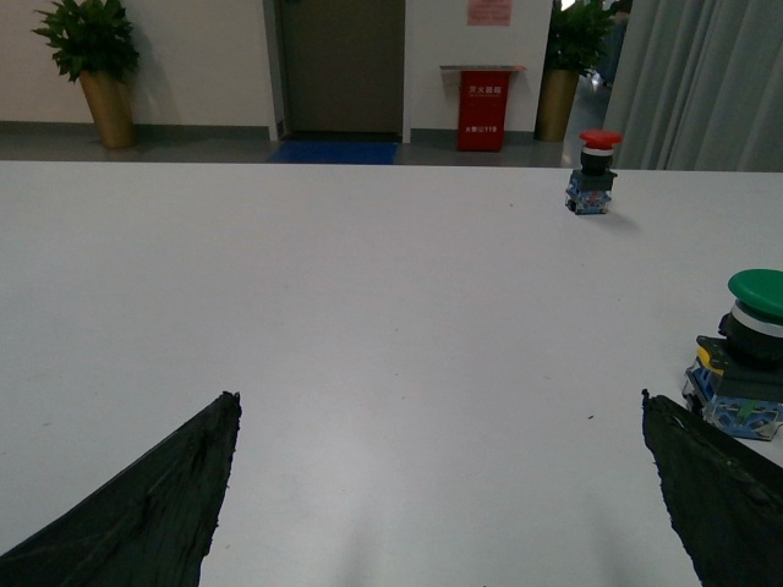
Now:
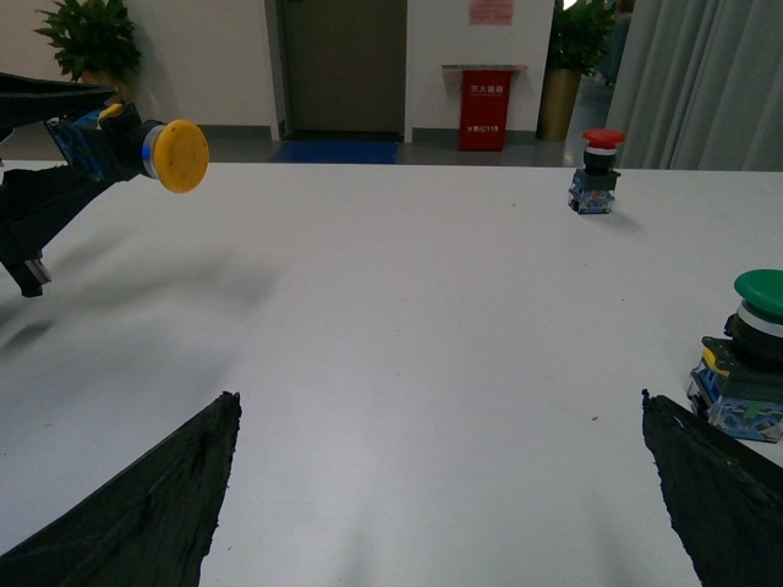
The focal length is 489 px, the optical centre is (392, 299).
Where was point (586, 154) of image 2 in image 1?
[583, 155]
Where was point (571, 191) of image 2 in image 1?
[569, 191]
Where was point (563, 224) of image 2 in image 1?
[560, 225]
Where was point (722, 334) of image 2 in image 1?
[716, 333]
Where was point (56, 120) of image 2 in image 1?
moved
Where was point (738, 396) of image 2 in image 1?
[732, 395]
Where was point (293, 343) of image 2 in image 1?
[290, 342]
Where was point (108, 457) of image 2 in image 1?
[106, 457]
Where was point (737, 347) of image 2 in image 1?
[731, 346]
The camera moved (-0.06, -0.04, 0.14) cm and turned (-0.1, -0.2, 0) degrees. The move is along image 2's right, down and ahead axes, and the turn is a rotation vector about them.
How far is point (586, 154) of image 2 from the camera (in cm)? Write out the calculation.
Match in image 1: (583, 155)
Lens distortion: small
Corrected for the turn = (583, 155) rotated by (0.1, 0.2, 0) degrees = (585, 154)
Parallax in x = 585 - 586 = -1 px, too small to triangulate
Estimated depth ≈ 45.6 cm
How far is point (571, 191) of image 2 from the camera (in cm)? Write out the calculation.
Match in image 1: (569, 191)
Lens distortion: small
Corrected for the turn = (569, 191) rotated by (0.1, 0.2, 0) degrees = (571, 190)
Parallax in y = 190 - 191 = -1 px, too small to triangulate
Estimated depth ≈ 48.7 cm
